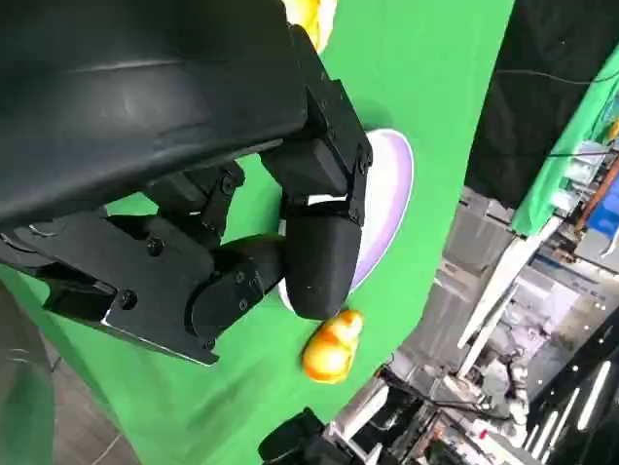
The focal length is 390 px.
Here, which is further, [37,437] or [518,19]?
[518,19]

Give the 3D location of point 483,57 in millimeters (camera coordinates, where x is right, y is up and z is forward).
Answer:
(215, 218, 468)

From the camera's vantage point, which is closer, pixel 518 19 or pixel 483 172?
pixel 518 19

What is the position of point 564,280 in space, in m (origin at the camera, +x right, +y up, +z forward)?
(3.311, -0.622, 4.875)

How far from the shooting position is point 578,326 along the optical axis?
14.847 ft

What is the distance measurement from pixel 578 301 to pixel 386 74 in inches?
216.10

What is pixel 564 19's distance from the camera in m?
0.765

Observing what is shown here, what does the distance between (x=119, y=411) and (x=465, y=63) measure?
0.488 m

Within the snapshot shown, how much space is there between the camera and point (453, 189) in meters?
0.619

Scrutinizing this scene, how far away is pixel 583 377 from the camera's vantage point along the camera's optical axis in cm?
427.3

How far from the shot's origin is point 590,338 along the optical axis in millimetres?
4413

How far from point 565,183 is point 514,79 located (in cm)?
31.7

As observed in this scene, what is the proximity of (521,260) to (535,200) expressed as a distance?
59.3cm

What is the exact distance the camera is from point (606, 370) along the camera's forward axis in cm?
407.0

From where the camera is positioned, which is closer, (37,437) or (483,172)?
(37,437)

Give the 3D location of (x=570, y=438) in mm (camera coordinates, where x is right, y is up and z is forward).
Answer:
(2694, -2128, 3862)

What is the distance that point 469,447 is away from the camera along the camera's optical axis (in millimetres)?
2406

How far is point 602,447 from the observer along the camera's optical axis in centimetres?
366.3

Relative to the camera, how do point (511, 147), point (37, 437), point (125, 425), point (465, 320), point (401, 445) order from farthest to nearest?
point (401, 445)
point (465, 320)
point (511, 147)
point (37, 437)
point (125, 425)

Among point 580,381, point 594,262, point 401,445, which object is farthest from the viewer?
point 580,381

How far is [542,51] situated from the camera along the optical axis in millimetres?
819

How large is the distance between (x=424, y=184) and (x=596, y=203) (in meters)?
0.780

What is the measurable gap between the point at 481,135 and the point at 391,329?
0.607m
